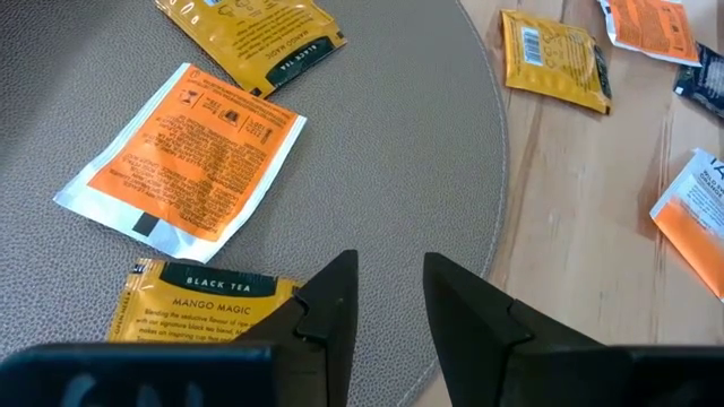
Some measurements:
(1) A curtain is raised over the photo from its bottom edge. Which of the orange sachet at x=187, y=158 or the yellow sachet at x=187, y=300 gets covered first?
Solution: The yellow sachet.
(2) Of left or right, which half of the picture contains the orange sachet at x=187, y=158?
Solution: Left.
